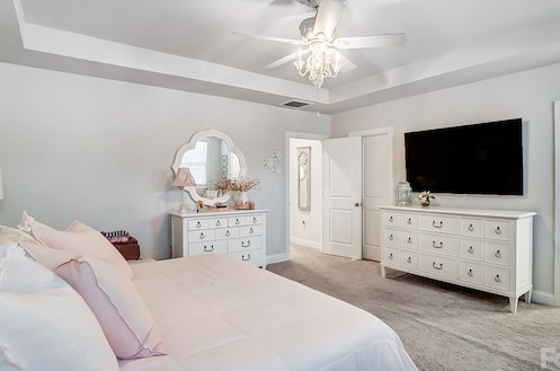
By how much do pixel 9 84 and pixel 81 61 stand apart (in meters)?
0.78

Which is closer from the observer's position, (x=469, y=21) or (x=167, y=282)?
(x=167, y=282)

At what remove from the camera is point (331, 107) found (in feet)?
17.1

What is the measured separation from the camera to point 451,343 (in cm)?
253

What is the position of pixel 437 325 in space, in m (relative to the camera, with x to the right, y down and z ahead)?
(1.36, 1.20, 2.83)

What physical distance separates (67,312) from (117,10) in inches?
102

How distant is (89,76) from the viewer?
3707 mm

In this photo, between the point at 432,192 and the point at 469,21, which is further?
the point at 432,192

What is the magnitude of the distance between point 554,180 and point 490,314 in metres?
1.48

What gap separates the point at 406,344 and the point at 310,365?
1672mm

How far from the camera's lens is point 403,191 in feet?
14.4

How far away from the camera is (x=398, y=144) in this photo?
4696 millimetres

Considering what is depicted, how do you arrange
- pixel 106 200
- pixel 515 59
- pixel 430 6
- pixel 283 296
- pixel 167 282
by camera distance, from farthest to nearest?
1. pixel 106 200
2. pixel 515 59
3. pixel 430 6
4. pixel 167 282
5. pixel 283 296

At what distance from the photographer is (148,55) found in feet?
11.5

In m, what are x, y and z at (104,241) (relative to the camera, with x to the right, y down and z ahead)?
(-1.09, 0.35, 2.15)

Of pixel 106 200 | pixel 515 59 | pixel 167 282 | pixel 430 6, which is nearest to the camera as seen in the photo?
pixel 167 282

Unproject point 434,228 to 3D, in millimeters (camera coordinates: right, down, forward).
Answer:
(1756, 481, 3712)

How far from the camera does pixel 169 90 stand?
422cm

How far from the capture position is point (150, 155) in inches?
162

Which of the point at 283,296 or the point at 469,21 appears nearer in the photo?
the point at 283,296

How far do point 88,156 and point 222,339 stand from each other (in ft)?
10.5

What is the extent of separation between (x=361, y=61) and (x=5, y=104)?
3.68 m

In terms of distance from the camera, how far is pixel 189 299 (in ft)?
5.81
